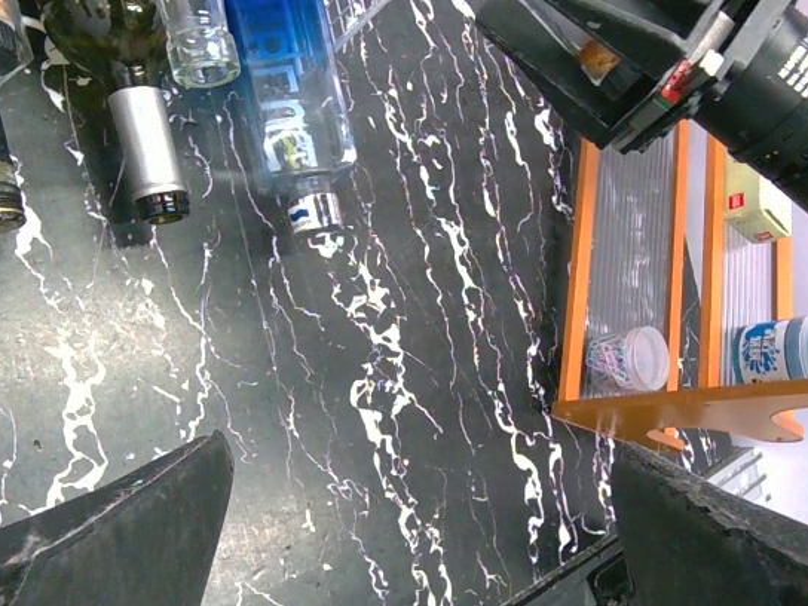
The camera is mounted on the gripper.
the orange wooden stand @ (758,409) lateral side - right
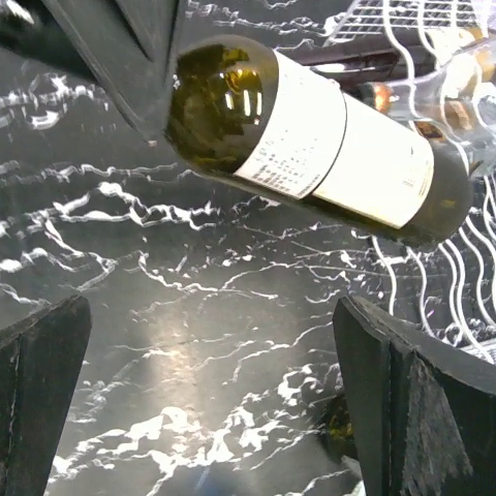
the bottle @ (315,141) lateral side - right
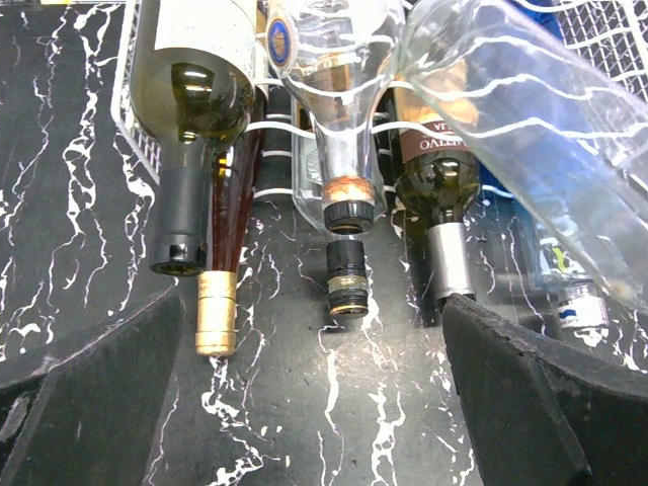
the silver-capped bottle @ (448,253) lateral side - right
